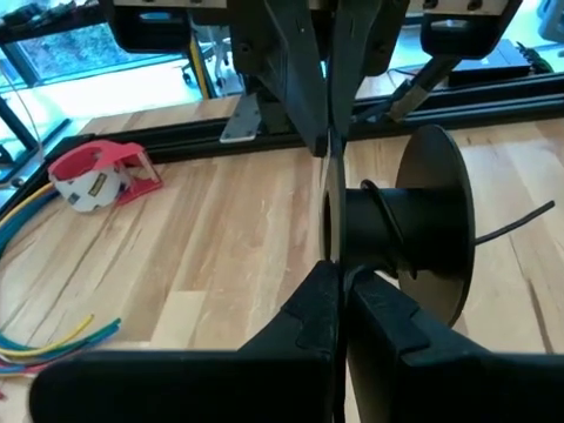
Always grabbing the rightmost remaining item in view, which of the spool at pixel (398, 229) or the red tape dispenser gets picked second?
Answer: The red tape dispenser
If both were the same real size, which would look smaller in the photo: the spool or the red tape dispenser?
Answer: The red tape dispenser
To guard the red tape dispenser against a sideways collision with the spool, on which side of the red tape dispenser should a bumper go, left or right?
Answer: Right
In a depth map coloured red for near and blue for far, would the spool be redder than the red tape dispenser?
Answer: Yes
